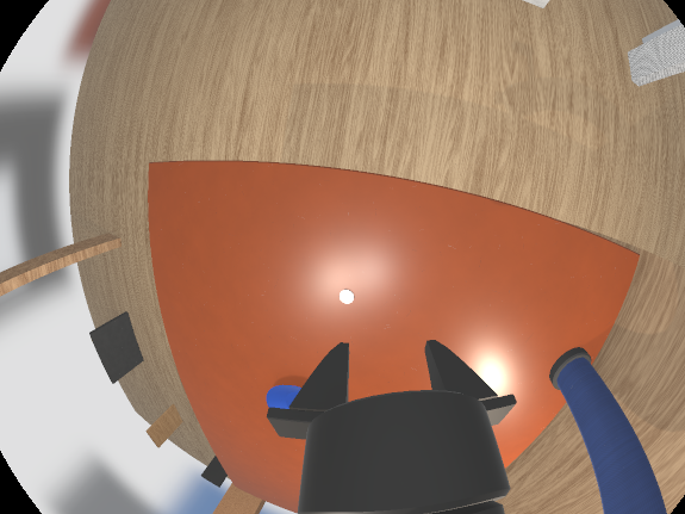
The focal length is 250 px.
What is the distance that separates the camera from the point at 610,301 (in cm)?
24.6

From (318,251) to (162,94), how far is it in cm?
193.4

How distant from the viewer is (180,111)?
1.217 metres

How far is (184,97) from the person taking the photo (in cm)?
118.4

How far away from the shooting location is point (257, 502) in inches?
53.51

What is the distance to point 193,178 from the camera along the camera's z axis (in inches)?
15.33

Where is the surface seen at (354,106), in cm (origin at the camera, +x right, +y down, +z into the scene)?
(4.5, -67.0, 98.2)

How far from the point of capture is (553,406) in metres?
0.322

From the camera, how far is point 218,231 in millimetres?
402

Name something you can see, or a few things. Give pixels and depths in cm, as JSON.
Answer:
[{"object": "coin", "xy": [347, 296], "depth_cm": 36.7}]

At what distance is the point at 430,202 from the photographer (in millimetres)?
302

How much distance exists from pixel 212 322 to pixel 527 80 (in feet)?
4.850

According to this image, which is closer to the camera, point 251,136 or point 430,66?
point 430,66

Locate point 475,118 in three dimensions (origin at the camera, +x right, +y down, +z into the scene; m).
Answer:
(0.563, -0.599, 0.856)

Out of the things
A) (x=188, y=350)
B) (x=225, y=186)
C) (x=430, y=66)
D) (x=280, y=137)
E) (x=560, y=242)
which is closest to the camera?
(x=560, y=242)

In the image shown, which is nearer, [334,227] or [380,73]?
[334,227]

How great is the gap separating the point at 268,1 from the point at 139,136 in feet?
4.468

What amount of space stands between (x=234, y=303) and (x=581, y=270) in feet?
1.964
